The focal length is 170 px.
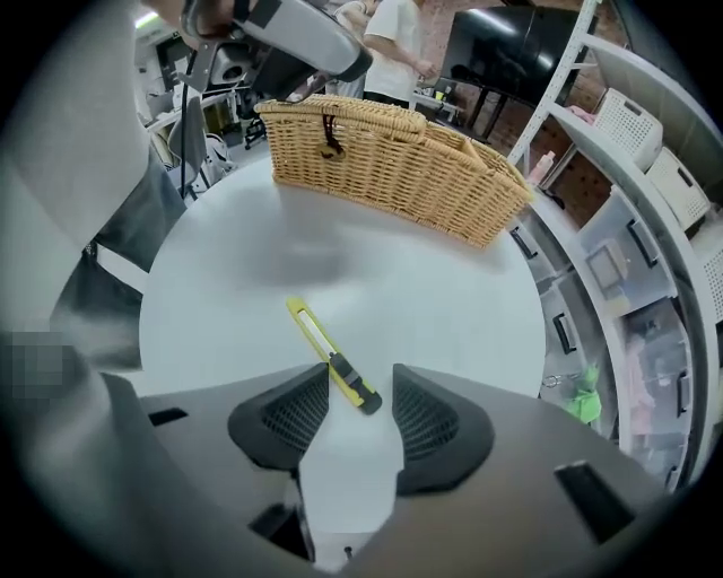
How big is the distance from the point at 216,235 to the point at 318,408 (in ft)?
0.657

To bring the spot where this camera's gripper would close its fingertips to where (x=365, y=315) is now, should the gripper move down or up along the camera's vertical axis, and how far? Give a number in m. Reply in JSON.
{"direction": "up", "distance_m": 0.028}

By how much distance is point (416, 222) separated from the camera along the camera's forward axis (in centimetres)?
19.4

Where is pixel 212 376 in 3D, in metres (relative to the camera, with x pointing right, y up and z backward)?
(-0.114, -0.070, -0.097)

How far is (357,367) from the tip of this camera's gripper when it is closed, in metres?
0.014

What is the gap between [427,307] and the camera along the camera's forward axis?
147 millimetres

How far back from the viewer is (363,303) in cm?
14.1

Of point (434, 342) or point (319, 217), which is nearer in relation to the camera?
point (434, 342)

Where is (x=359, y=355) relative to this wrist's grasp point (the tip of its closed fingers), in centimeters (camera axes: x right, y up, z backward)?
(0.5, 0.0, -1.6)

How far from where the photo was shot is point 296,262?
5.94 inches

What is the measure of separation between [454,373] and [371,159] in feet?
0.684

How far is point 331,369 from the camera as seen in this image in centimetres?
10.9

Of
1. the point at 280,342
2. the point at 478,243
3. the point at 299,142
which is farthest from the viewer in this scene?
the point at 478,243

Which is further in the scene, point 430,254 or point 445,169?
point 430,254

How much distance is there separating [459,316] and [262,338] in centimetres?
17.0

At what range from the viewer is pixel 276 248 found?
6.09 inches

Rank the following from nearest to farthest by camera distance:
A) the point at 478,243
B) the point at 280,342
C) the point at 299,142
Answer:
the point at 280,342, the point at 299,142, the point at 478,243

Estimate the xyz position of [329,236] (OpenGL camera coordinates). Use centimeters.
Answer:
(-3.3, 4.9, -16.8)

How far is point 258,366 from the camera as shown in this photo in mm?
108

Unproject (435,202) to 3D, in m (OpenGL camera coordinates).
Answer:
(0.078, 0.087, -0.163)

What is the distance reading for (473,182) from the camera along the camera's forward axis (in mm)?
128

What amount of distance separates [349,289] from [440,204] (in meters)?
0.131

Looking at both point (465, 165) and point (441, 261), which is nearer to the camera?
point (465, 165)

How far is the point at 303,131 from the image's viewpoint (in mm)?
133

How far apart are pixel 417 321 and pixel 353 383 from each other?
0.238 ft

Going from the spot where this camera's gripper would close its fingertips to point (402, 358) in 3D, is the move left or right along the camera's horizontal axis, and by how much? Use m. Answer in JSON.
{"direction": "right", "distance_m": 0.039}

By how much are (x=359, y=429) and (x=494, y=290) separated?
0.191 metres
